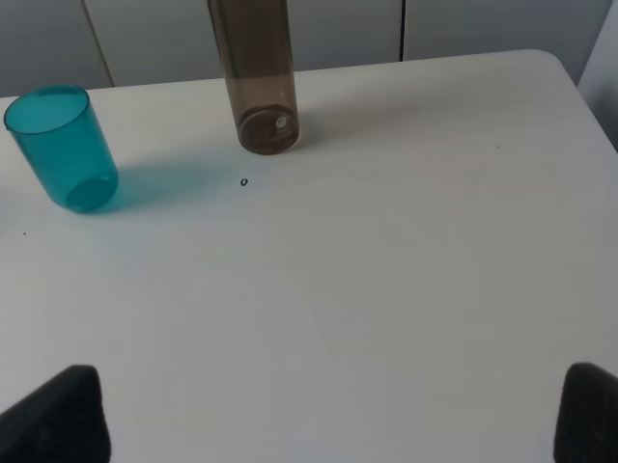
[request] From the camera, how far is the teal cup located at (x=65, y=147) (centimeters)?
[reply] 40.1 centimeters.
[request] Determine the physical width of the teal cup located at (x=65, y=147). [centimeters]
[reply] 5.3 centimeters.
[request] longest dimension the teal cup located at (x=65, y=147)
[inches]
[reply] 3.6 inches.
